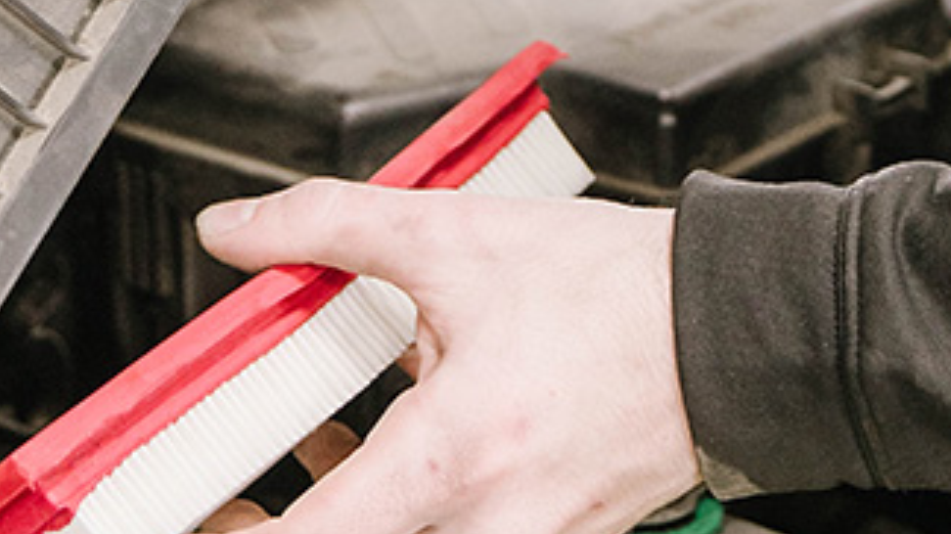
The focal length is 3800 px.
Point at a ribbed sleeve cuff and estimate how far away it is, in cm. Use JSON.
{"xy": [764, 333], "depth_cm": 103.0}
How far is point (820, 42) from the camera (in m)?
1.251
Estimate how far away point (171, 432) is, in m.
1.003
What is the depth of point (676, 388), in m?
1.036
